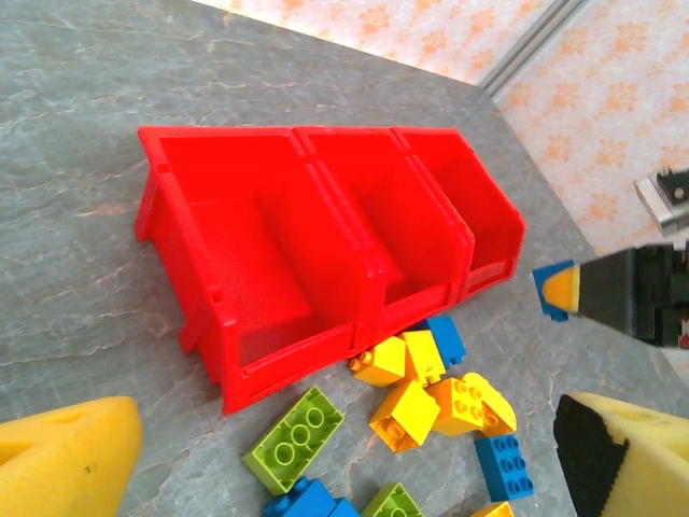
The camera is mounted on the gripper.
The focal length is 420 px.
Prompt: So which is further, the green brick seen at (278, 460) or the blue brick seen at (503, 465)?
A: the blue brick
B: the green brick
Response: A

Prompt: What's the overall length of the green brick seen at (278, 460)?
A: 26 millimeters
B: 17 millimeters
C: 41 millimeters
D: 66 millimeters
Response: D

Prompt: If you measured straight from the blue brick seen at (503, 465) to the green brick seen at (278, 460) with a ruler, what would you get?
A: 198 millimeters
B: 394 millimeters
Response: A

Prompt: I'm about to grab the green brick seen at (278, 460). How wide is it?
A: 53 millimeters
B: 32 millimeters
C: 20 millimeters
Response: B

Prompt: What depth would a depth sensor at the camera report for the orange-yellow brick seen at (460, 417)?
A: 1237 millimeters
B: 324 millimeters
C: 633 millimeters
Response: B

